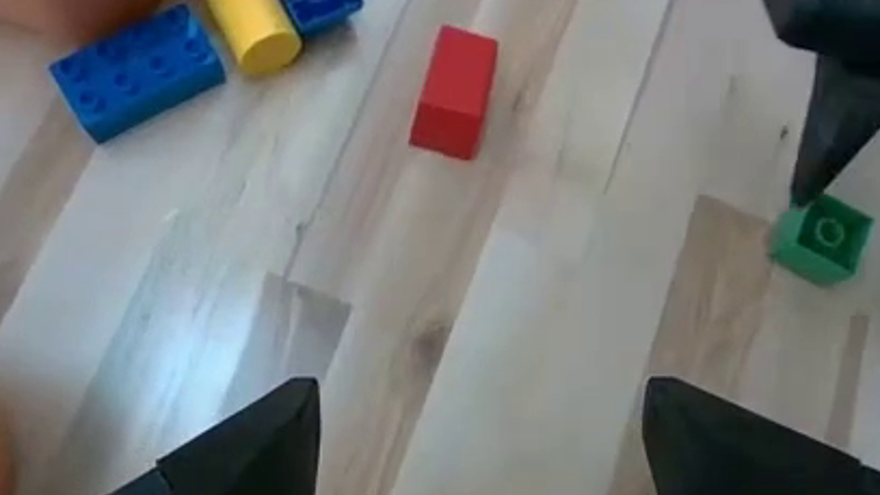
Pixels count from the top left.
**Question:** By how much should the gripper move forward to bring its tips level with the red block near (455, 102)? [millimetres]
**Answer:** Approx. 220 mm.

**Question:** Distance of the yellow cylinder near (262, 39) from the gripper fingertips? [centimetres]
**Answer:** Around 23.7 cm to the yellow cylinder near (262, 39).

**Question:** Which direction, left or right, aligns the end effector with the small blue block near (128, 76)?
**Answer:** For the small blue block near (128, 76), it's left.

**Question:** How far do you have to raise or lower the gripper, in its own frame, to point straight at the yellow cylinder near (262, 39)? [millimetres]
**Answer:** In the tool frame, the vertical correction needed to align with the yellow cylinder near (262, 39) is 56 mm up.

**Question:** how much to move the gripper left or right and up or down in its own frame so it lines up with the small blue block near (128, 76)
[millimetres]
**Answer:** It's 131 mm to the left and 42 mm up.

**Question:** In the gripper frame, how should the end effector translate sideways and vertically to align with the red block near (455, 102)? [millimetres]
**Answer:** In the gripper frame, pointing the fingers straight at the red block near (455, 102) calls for a shift of 7 mm to the right and 30 mm up.

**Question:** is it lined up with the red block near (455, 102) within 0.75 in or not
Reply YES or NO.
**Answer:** NO

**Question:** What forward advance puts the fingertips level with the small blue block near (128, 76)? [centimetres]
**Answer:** 21.0 cm ahead.

